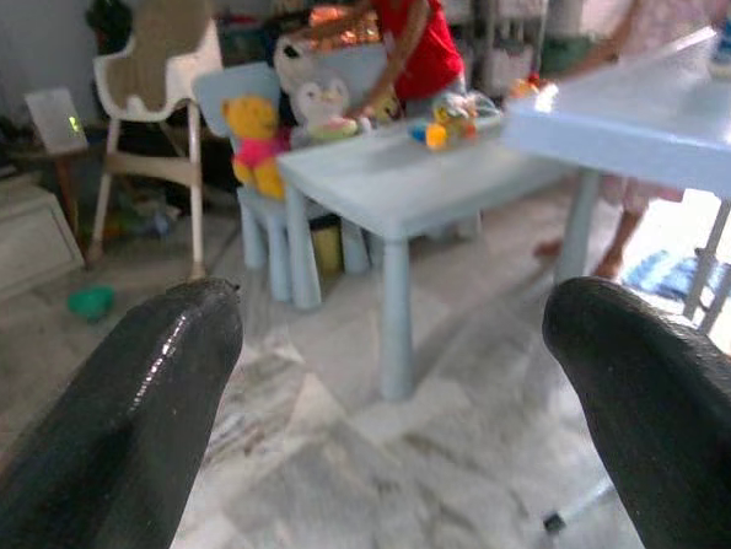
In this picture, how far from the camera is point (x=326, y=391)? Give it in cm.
116.9 centimetres
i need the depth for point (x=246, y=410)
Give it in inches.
44.6 inches
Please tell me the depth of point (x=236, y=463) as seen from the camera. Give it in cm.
102.5 centimetres
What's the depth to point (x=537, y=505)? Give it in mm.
922 millimetres
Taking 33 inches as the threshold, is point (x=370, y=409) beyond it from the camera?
Yes
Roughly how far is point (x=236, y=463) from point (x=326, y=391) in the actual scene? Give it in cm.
25.3 centimetres
